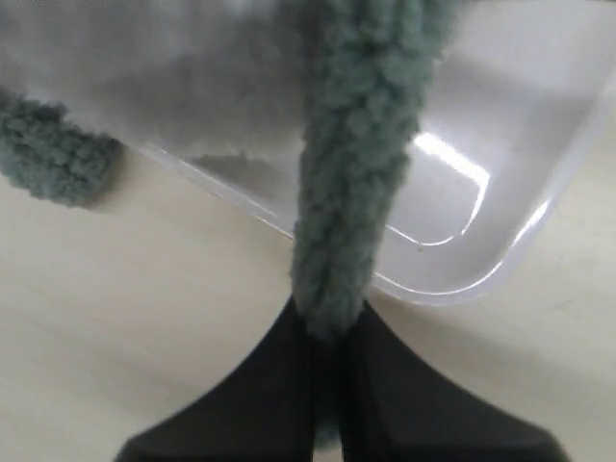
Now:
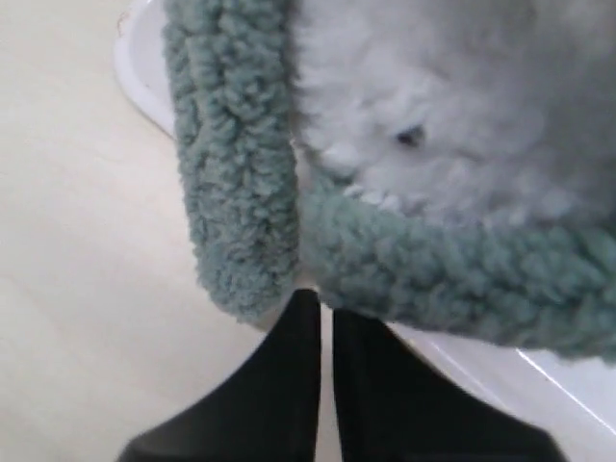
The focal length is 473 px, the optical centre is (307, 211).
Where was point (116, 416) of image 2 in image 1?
out of view
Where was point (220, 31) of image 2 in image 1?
out of view
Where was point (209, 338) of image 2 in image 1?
[25, 231]
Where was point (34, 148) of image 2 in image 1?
out of view
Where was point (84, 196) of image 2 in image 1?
out of view
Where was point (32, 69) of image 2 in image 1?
out of view
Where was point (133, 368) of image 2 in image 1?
out of view
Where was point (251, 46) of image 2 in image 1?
out of view
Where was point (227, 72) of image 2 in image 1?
out of view
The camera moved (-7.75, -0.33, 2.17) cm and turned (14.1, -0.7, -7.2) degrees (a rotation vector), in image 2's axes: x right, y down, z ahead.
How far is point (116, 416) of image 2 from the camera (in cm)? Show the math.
Match in image 1: out of view, so can't triangulate
Estimated depth: about 15.8 cm
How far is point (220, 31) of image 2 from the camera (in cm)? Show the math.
Match in image 1: out of view, so can't triangulate
Estimated depth: about 8.3 cm
